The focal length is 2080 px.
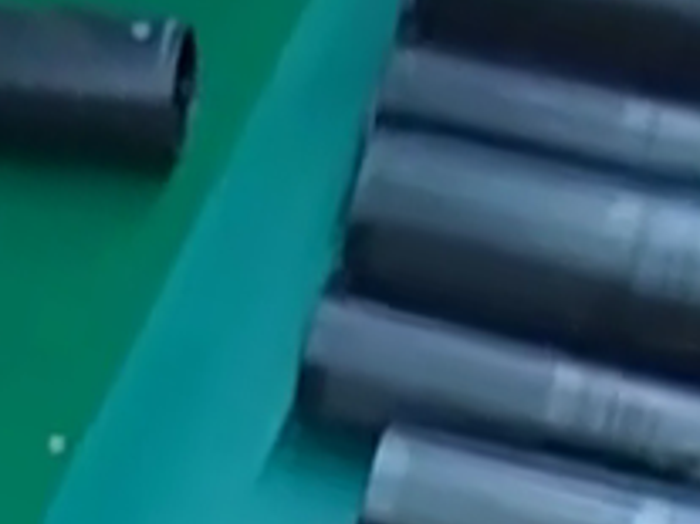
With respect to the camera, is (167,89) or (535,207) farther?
(167,89)

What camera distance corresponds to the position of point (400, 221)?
28.13 inches

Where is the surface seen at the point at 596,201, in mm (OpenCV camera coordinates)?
(84, -21, 710)

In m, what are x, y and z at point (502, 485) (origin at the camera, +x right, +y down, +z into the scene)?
(0.049, 0.073, 0.674)

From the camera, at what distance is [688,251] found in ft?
2.29

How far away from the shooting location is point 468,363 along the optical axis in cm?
72.0

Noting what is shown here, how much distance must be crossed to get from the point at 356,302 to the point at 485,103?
83mm

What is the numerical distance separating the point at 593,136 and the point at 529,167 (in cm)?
2.9

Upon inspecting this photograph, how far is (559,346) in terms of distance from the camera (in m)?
0.71

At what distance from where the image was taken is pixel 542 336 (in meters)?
0.71

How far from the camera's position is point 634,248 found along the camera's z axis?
70.4cm

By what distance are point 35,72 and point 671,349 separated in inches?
11.55

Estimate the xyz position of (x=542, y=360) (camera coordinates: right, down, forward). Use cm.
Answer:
(6.6, 3.4, 71.3)

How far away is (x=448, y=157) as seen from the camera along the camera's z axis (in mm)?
721

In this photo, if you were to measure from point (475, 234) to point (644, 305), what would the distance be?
62mm

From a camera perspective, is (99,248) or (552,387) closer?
(552,387)

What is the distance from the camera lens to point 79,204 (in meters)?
0.85

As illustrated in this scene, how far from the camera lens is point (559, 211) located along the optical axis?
0.71 meters

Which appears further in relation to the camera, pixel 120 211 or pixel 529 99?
pixel 120 211

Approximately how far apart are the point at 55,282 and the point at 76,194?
4.2cm

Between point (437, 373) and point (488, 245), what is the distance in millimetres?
49
